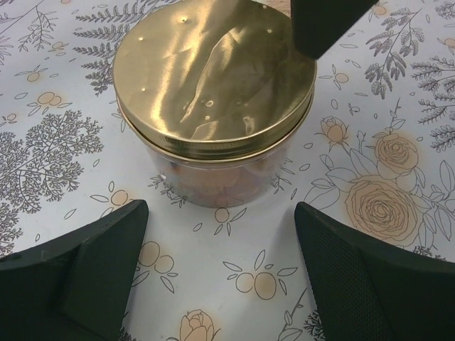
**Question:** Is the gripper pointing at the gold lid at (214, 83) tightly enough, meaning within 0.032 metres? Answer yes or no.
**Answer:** no

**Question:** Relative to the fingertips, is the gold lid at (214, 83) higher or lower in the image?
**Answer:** higher

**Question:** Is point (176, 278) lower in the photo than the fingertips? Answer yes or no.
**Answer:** yes

